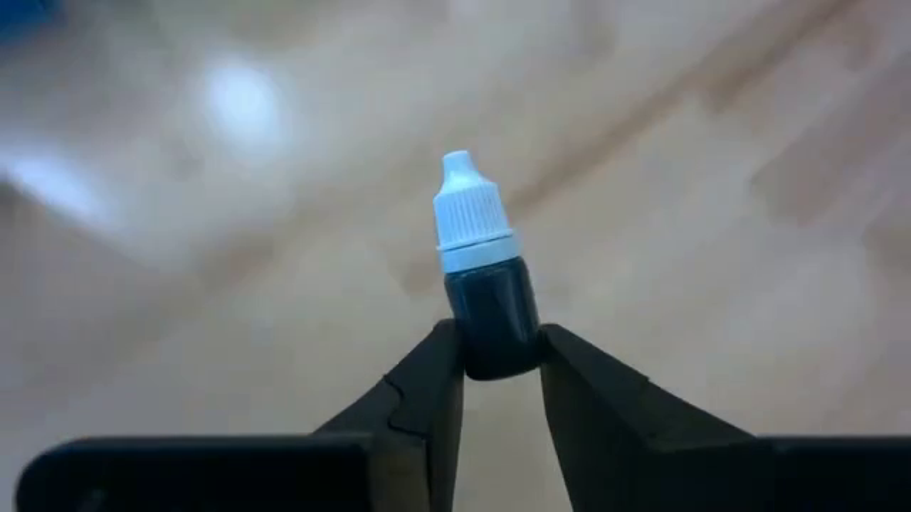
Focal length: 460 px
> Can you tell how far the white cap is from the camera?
Approx. 95 millimeters
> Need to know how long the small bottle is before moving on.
Approx. 51 millimeters
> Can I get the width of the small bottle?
Approx. 16 millimeters
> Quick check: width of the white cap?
Approx. 14 millimeters
